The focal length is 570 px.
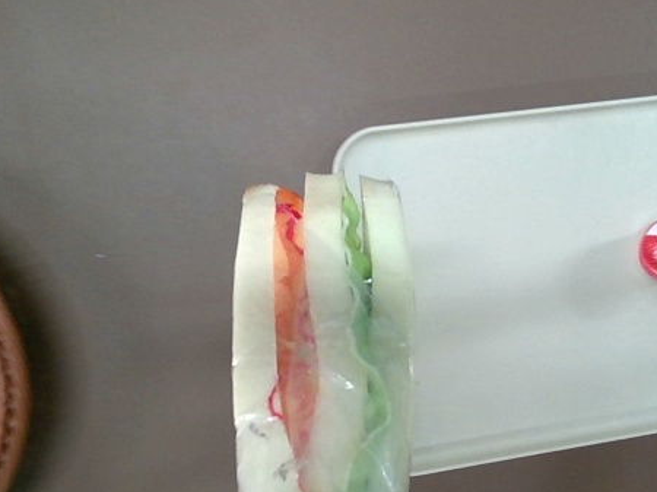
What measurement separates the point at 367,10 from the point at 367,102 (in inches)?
2.47

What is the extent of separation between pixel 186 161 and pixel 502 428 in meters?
0.314

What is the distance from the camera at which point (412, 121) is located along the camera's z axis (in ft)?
1.368

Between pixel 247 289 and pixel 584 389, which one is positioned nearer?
pixel 247 289

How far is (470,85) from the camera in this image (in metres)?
0.416

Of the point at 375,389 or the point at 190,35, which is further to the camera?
the point at 190,35

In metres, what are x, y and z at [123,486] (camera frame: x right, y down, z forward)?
(-0.155, 0.183, 0.426)

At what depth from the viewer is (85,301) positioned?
16.43 inches

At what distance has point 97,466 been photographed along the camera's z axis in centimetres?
42.4

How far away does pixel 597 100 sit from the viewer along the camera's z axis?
41.9 cm

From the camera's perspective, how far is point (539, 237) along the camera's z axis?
1.381 ft

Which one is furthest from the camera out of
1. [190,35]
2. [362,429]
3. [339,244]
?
[190,35]

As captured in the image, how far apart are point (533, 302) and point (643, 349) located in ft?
0.333

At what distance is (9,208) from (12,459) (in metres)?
0.170

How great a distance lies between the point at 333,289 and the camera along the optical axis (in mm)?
139

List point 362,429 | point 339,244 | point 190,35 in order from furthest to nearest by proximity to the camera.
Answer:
point 190,35, point 339,244, point 362,429

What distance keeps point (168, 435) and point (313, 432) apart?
1.116 feet

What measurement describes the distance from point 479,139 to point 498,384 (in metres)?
0.188

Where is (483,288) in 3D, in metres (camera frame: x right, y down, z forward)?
(0.118, 0.032, 0.422)

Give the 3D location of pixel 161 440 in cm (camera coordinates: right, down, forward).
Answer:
(-12.6, 14.6, 42.5)

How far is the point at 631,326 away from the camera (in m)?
0.427

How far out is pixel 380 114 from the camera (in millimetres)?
416
